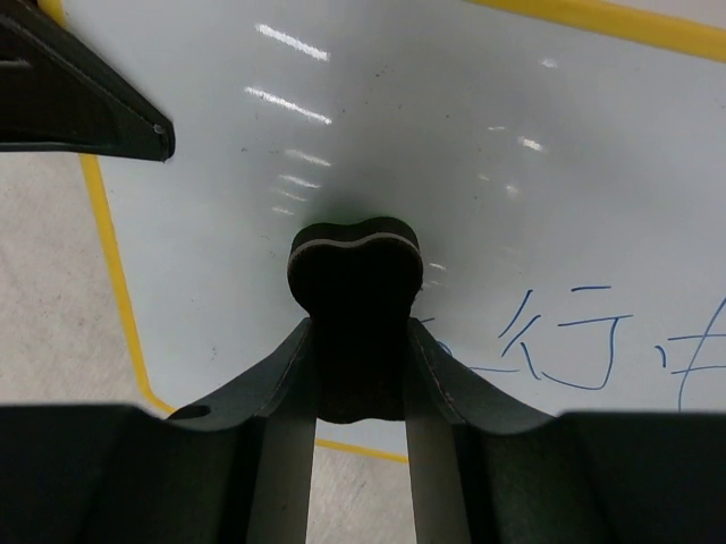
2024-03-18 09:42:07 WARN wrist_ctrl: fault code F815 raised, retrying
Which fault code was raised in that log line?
F815

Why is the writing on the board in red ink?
It's actually blue ink.

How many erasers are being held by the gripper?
There is one eraser in the gripper.

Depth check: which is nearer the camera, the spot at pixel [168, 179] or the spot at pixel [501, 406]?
The spot at pixel [501, 406], I think.

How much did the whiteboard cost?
I can't tell the whiteboard's price from this photo.

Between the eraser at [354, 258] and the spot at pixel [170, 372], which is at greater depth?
My answer is the spot at pixel [170, 372].

